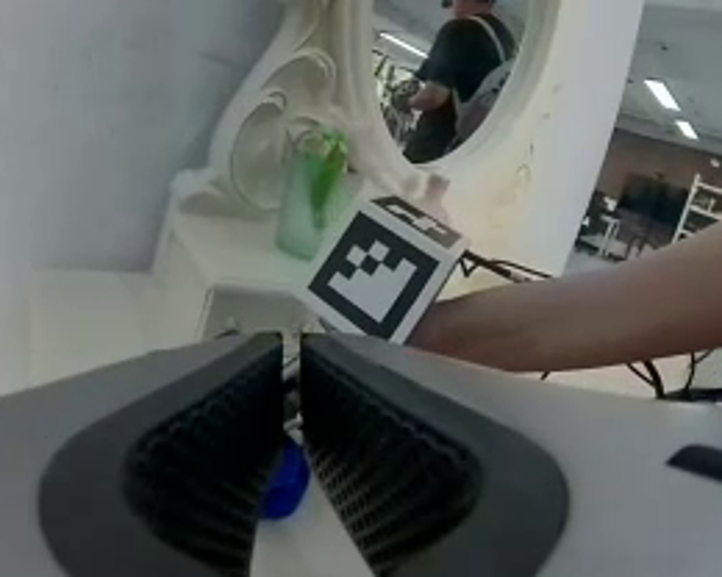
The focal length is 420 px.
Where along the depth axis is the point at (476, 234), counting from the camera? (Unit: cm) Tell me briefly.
Relative to the camera, the point at (476, 234) sits at a depth of 76.9cm.
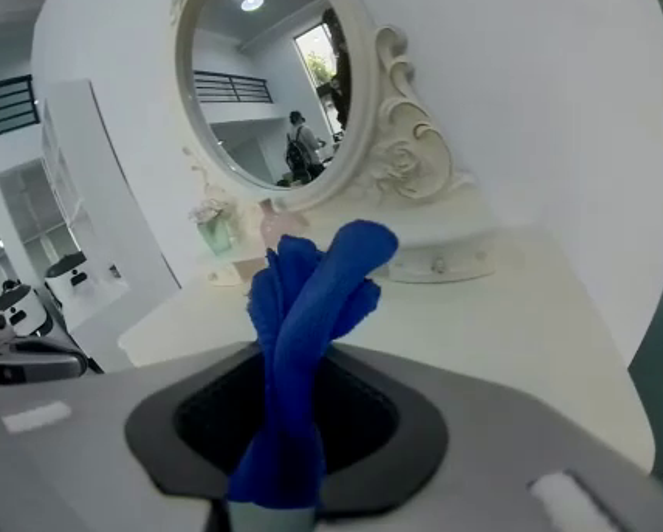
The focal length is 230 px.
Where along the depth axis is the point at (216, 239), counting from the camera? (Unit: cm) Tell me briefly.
Relative to the camera, the point at (216, 239) sits at a depth of 56.6cm.
